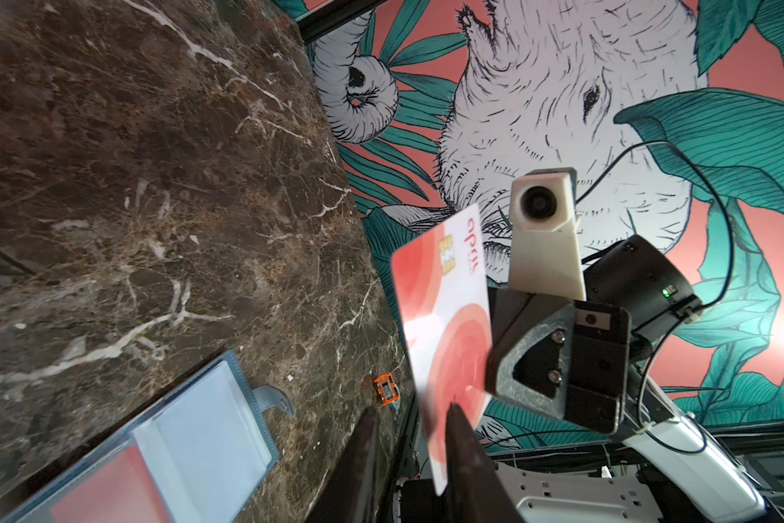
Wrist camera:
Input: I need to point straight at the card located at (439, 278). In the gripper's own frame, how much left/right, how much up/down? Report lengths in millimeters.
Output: right 11 mm, up 38 mm
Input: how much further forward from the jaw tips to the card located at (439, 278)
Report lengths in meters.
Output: 0.020 m
